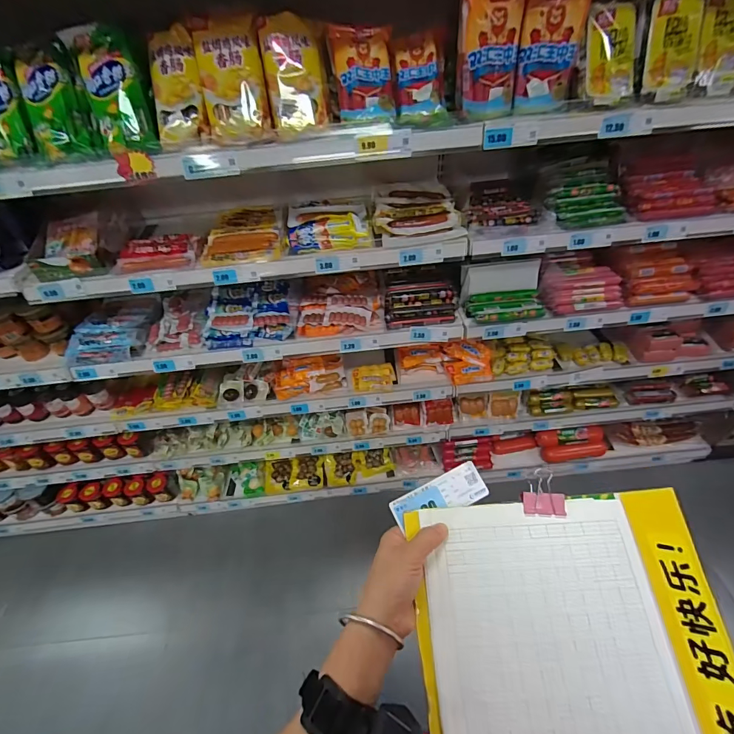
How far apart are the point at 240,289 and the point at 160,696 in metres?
1.249

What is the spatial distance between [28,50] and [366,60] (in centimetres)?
58.3

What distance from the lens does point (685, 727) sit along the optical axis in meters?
0.302

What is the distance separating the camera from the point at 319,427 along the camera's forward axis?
1.279m

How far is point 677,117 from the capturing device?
70.9 cm

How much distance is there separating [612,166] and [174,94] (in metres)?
0.951

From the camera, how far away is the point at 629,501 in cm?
37.2

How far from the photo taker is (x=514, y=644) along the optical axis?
1.067ft

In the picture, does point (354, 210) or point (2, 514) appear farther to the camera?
point (2, 514)

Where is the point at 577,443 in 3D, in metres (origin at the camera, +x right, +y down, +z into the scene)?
(0.803, 0.291, 1.435)

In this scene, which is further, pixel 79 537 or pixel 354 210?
pixel 79 537

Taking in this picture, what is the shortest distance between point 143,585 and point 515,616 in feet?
4.722

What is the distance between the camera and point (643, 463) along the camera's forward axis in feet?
4.930

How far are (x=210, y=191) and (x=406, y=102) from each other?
0.608 meters

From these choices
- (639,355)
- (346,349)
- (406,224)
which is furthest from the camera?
(639,355)

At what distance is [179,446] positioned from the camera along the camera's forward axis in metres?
1.283

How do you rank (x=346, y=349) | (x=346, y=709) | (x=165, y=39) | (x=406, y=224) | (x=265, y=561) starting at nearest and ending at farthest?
(x=346, y=709)
(x=165, y=39)
(x=406, y=224)
(x=346, y=349)
(x=265, y=561)

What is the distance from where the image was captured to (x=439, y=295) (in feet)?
3.161

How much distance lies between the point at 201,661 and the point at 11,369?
1.026 m

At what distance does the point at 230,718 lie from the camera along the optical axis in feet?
3.594

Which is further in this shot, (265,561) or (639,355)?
(265,561)

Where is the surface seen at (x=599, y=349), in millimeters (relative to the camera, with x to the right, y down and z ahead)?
(727, -54, 1172)

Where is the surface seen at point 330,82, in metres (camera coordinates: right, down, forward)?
(-0.071, -0.554, 0.729)
